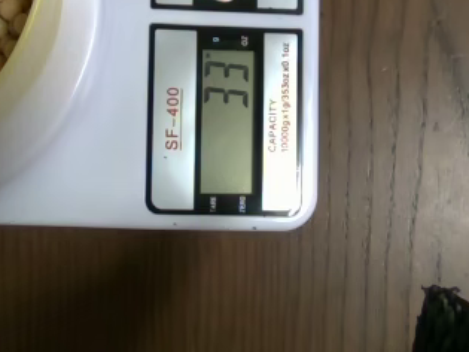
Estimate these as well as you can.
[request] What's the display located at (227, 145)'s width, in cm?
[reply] Approximately 1.9 centimeters.
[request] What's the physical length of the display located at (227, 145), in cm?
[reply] Approximately 5.1 centimeters.
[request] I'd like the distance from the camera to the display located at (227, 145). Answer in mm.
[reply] Approximately 174 millimeters.
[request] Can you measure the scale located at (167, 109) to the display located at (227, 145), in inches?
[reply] Approximately 1.0 inches.
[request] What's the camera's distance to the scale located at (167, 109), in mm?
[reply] Approximately 175 millimeters.
